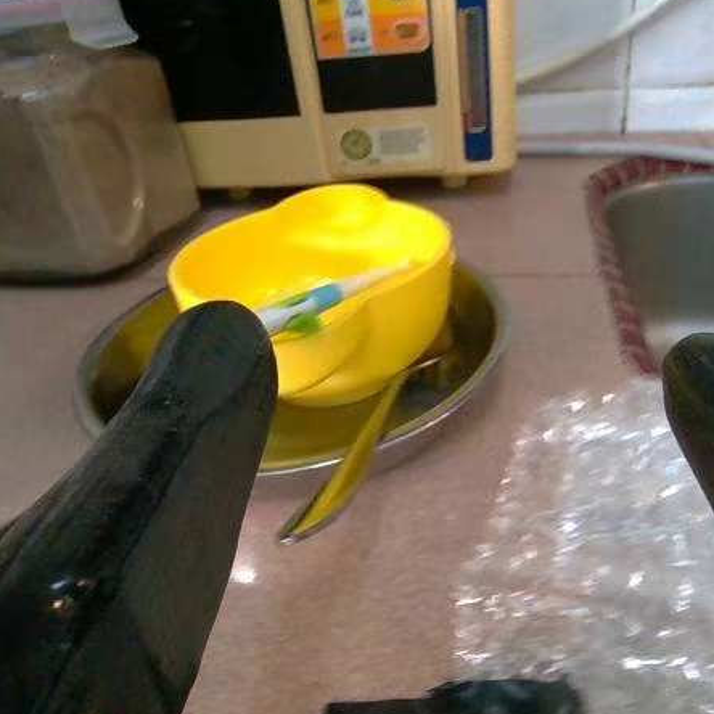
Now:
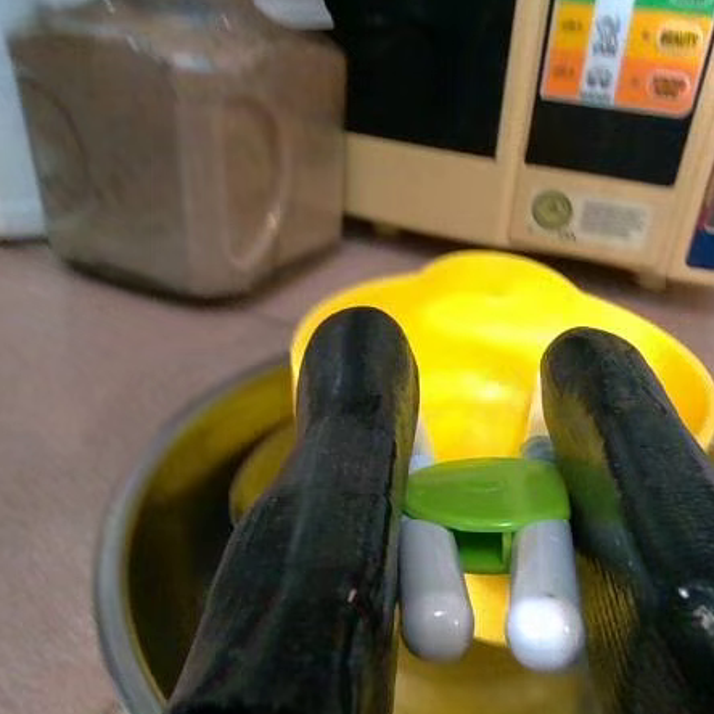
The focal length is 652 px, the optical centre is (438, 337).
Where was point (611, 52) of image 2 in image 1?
[360, 13]
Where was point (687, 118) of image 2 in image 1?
[429, 50]
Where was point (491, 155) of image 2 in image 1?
[297, 113]
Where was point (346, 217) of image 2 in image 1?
[200, 189]
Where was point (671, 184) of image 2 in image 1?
[435, 103]
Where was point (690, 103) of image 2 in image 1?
[428, 39]
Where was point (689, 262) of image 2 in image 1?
[467, 159]
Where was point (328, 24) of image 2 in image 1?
[134, 40]
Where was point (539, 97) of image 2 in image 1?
[318, 59]
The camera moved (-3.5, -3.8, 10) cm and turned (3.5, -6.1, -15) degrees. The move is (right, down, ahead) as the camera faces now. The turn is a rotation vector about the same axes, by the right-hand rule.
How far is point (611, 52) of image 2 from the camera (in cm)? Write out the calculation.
Same point in image 1: (360, 13)
Lens distortion: small
With the camera's turn undone = (360, 13) rotated by (-3.5, 6.1, 15) degrees = (509, 61)
Disparity in x = 509 − 611 = -102 px
Pixels from centre = 509 − 438 = 71 px
Depth = (focal length × move right − pixels from centre × move ahead) ÷ disparity = (652 × (-3.5) − 71 × 10) ÷ (-102) = (-2282 − 710) ÷ (-102) = -2992 ÷ (-102) = 29.3 cm
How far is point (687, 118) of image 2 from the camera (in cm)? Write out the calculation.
Same point in image 1: (429, 50)
Lens distortion: small
With the camera's turn undone = (429, 50) rotated by (-3.5, 6.1, 15) degrees = (566, 110)
Disparity in x = 566 − 687 = -121 px
Pixels from centre = 566 − 438 = 128 px
Depth = (focal length × move right − pixels from centre × move ahead) ÷ disparity = (652 × (-3.5) − 128 × 10) ÷ (-121) = (-2282 − 1280) ÷ (-121) = -3562 ÷ (-121) = 29.4 cm
